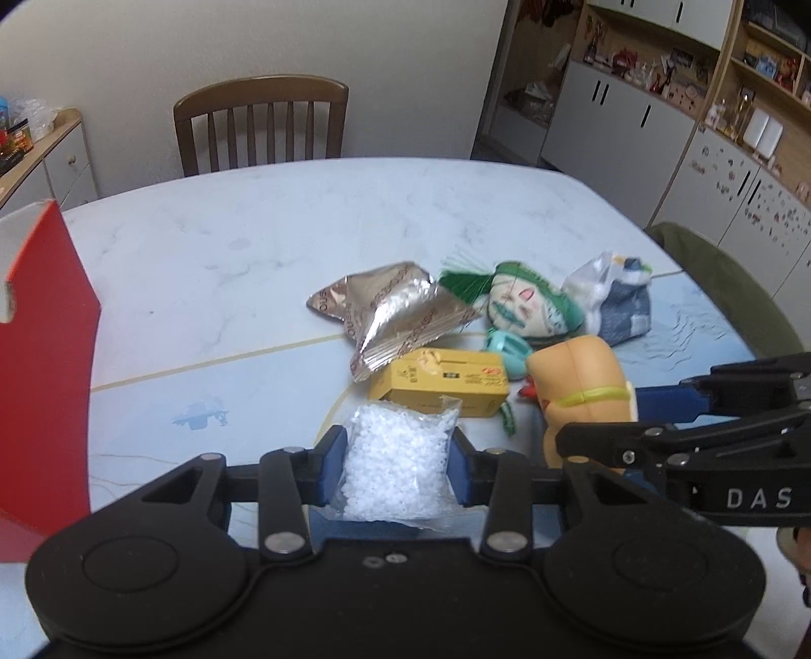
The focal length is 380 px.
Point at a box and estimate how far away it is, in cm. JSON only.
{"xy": [418, 378], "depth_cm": 21.0}
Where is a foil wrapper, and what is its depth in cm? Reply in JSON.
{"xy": [393, 309], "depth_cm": 23.0}
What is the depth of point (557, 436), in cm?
15.0
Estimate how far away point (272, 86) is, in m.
0.748
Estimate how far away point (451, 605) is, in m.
0.046
